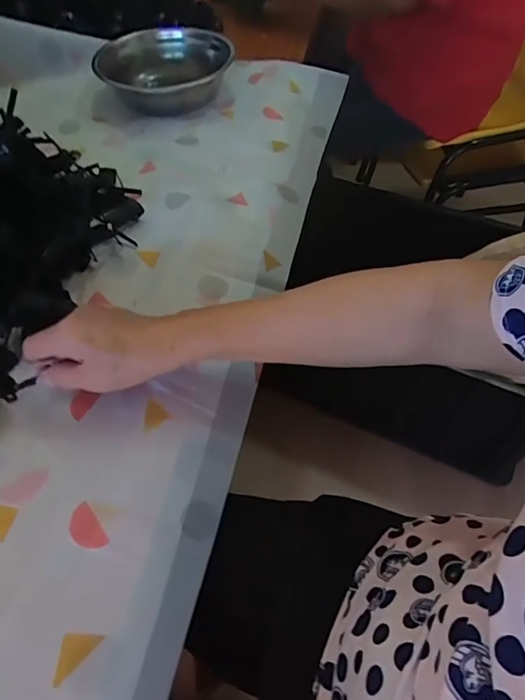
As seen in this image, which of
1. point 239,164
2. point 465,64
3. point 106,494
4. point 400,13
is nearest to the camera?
point 106,494

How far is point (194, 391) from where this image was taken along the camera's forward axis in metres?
0.42

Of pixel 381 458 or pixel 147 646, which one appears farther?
pixel 381 458

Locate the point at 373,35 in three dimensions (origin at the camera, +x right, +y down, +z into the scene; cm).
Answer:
(20.4, -57.5, 87.3)

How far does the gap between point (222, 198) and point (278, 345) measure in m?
0.27

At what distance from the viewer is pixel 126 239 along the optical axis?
0.54 m

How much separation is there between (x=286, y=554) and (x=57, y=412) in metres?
0.27

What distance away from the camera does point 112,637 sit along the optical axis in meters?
0.31

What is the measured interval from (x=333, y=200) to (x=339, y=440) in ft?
1.67

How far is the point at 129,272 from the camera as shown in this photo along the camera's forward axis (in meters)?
0.51

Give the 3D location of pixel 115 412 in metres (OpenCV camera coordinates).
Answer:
(-0.125, 0.053, 0.404)

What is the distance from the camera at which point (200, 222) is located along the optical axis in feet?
1.78

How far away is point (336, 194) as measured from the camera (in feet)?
3.33

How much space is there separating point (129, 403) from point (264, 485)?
1.929 ft

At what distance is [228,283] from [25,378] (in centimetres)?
21.3

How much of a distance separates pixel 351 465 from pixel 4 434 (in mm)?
719

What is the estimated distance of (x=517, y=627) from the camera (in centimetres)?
23.8

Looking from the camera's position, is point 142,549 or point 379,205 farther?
point 379,205

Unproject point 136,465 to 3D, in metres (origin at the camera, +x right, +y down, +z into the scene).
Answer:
(-0.099, 0.091, 0.375)

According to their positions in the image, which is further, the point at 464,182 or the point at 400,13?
the point at 464,182

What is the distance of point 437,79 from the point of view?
100.8 cm

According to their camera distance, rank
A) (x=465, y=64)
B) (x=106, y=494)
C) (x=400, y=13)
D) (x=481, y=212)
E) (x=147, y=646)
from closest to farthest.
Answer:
(x=147, y=646), (x=106, y=494), (x=400, y=13), (x=465, y=64), (x=481, y=212)

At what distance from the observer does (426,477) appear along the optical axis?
965 millimetres
